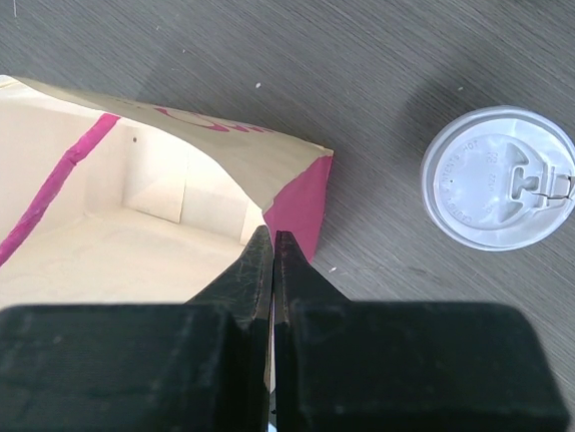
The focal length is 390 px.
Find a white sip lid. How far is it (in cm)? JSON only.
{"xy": [503, 178], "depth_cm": 23.6}
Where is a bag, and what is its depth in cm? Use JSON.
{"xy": [160, 208], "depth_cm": 38.8}
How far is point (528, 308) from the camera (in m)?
0.338
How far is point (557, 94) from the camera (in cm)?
30.4
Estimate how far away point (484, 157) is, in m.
0.235
